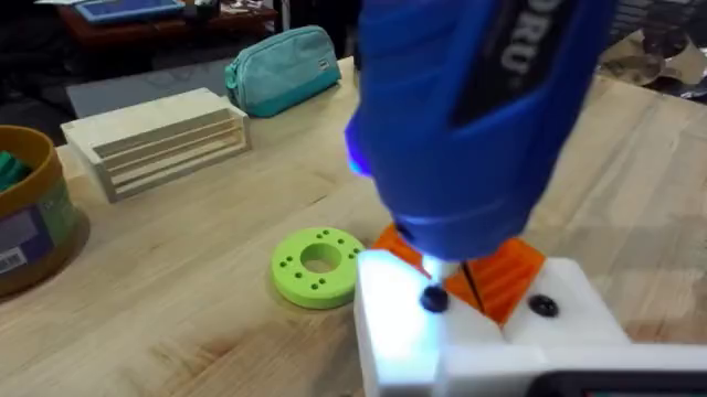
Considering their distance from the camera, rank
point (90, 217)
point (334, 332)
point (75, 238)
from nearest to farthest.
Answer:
point (334, 332) < point (75, 238) < point (90, 217)

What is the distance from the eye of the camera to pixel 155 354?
305 millimetres

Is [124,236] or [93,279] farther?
[124,236]

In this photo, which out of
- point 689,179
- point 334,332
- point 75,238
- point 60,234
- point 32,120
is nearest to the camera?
point 334,332

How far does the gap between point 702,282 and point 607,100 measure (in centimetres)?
46.4

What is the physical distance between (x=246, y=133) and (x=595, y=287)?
1.421 ft

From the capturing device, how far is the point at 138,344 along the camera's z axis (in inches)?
12.25

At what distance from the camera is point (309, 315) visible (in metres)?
0.340

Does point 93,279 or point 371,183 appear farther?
point 371,183

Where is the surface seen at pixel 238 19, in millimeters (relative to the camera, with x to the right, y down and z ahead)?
(-399, -651, 1428)

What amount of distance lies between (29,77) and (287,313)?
2394 millimetres

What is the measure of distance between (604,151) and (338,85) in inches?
17.58

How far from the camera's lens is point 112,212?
431mm

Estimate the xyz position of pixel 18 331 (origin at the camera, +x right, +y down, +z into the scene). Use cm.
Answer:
(-25.9, 10.1, 31.4)

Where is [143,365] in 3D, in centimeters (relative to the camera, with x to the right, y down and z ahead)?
(-15.3, 12.1, 29.8)

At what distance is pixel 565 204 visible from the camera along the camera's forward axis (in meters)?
0.486

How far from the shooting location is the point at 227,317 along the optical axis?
33.4 cm

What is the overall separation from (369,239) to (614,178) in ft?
1.193

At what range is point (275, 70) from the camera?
0.617 meters

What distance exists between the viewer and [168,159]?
1.610ft

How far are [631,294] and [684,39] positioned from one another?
1.005 m

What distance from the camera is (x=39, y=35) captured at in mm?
1933

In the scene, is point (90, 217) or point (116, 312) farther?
point (90, 217)
